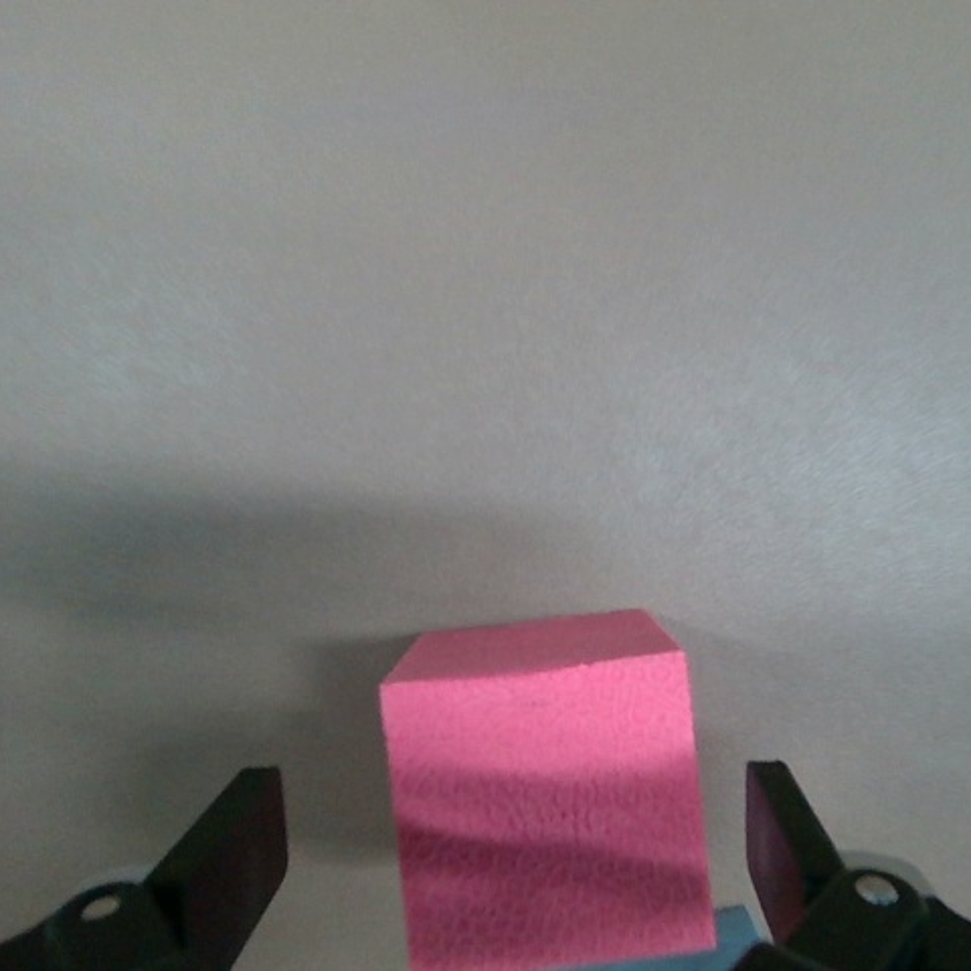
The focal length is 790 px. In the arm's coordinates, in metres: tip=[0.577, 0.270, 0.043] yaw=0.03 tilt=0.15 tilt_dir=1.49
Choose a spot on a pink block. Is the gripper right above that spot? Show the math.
Pink block: at (545, 769)
Where the gripper would land: (517, 773)
Gap right in the picture: about 0.006 m
Gap up in the picture: about 0.005 m
Picture right, in the arm's axes = (cos(yaw), sin(yaw)) = (cos(0.03), sin(0.03)) = (1.000, 0.030)
Picture up, in the arm's axes = (-sin(yaw), cos(yaw)) = (-0.030, 1.000)
Move = gap right * picture right + gap up * picture up = 0.006 * (1.000, 0.030) + 0.005 * (-0.030, 1.000) = (0.006, 0.005) m
New position = tip + move = (0.577, 0.270) + (0.006, 0.005) = (0.583, 0.275) m
Distance to move = sqrt(0.006^2 + 0.005^2) = 0.008 m
Lined up (within 0.02 m)? 0.008 < 0.02, so yes
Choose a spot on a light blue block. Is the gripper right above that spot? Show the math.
Light blue block: at (737, 935)
Where the gripper would land: (517, 773)
Gap right in the picture: about 0.056 m
Gap up in the picture: about -0.060 m
Picture right, in the arm's axes = (cos(yaw), sin(yaw)) = (cos(0.03), sin(0.03)) = (1.000, 0.030)
Picture up, in the arm's axes = (-sin(yaw), cos(yaw)) = (-0.030, 1.000)
Move = gap right * picture right + gap up * picture up = 0.056 * (1.000, 0.030) + (-0.060) * (-0.030, 1.000) = (0.058, -0.058) m
New position = tip + move = (0.577, 0.270) + (0.058, -0.058) = (0.635, 0.212) m
Distance to move = sqrt(0.058^2 + (-0.058)^2) = 0.082 m
Lined up (within 0.02 m)? 0.082 >= 0.02, so no
